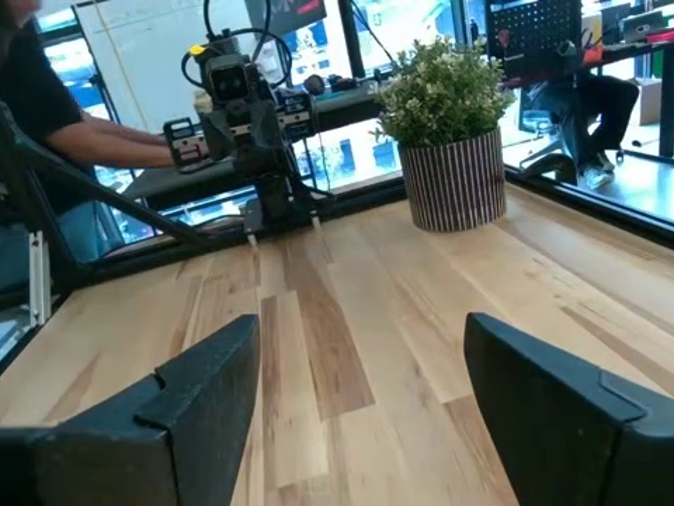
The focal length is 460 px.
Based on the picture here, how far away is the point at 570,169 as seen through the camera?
671 mm

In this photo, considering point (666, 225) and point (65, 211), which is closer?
point (666, 225)

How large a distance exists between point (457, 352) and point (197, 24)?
11.172ft

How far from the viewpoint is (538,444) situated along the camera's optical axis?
0.077 metres

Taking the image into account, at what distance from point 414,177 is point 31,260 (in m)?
0.579

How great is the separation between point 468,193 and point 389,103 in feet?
0.490

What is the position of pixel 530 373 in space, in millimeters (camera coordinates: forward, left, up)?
(79, -33, -21)

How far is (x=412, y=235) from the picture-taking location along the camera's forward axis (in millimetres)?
622

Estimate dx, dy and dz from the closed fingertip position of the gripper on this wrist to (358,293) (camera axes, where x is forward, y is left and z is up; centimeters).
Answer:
(40.0, -1.7, -2.6)

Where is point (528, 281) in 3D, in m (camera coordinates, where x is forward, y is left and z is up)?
(0.449, -0.187, -0.028)

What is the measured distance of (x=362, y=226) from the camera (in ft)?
2.277

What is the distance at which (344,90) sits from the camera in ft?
4.384

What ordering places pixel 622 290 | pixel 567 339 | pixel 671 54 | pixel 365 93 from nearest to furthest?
1. pixel 567 339
2. pixel 622 290
3. pixel 365 93
4. pixel 671 54

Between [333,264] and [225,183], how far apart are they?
0.606m

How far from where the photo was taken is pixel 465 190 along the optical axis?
0.574m

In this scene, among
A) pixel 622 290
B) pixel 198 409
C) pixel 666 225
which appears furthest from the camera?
pixel 666 225

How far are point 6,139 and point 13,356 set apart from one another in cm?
31.1

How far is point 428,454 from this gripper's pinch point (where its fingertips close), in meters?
0.217

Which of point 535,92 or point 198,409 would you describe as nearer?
point 198,409

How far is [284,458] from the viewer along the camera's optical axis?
1.027 ft

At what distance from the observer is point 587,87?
2.911 meters

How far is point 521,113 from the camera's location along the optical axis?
130.43 inches

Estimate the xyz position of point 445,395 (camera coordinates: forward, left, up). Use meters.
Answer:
(0.334, -0.079, -0.104)

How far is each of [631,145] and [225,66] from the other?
3567mm

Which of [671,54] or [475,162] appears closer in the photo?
[475,162]

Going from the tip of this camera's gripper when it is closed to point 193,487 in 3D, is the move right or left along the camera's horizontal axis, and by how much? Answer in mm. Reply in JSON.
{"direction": "left", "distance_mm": 28}

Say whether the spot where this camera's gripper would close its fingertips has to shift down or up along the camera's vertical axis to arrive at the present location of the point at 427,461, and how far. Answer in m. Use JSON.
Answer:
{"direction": "down", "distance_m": 0.112}
